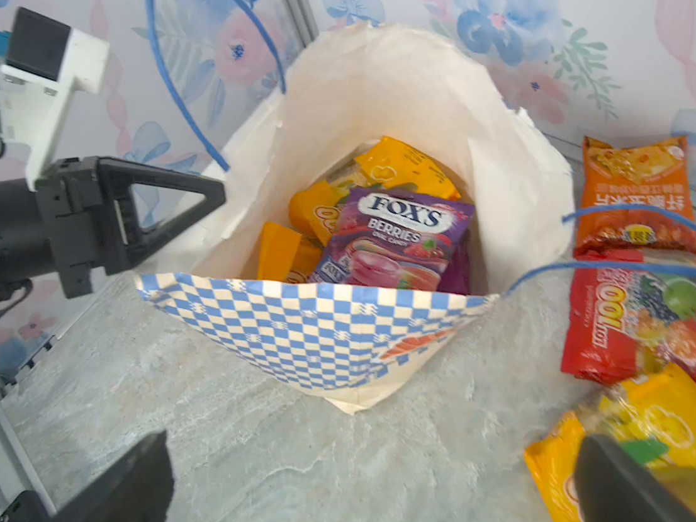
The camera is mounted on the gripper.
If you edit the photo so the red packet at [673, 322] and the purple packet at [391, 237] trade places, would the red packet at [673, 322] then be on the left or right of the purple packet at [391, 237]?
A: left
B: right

A

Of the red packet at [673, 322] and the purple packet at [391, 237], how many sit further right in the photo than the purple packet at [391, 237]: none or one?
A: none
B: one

B

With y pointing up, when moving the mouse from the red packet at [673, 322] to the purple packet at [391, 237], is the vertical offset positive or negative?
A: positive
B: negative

A

